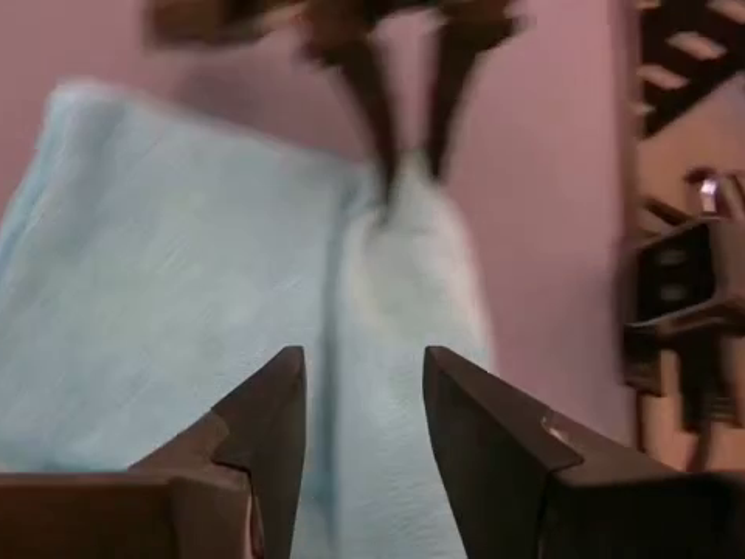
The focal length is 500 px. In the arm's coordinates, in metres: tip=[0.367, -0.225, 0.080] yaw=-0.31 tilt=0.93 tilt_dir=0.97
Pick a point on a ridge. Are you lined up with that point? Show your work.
Ridge: pixel (391, 312)
Spot straight below the gripper: (267, 446)
Offset right in the image ≈ 0.047 m
Offset up in the image ≈ 0.056 m
Image right, in the arm's axes = (cos(yaw), sin(yaw)) = (cos(-0.31), sin(-0.31)) = (0.952, -0.305)
Image up, in the arm's axes = (-sin(yaw), cos(yaw)) = (0.305, 0.952)
Move = offset right * image right + offset up * image up = 0.047 * (0.952, -0.305) + 0.056 * (0.305, 0.952) = (0.062, 0.039) m
Target = tip + move = (0.367, -0.225) + (0.062, 0.039) = (0.429, -0.186) m
Length of the move = sqrt(0.062^2 + 0.039^2) = 0.073 m
Lined up (within 0.02 m)? 0.073 >= 0.02, so no
